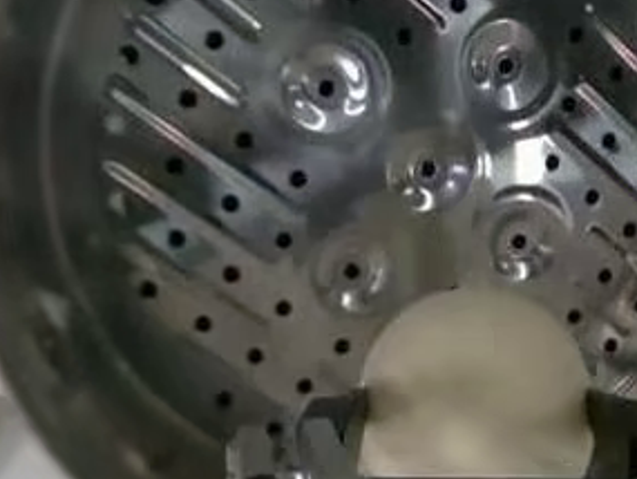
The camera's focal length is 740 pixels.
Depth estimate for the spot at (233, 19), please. Around 27.3 cm
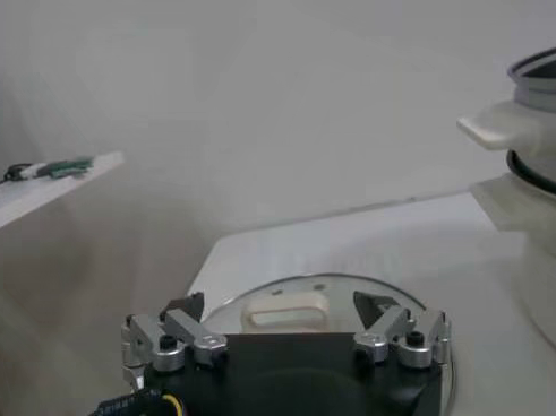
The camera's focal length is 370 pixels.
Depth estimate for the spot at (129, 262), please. Around 78.8 cm
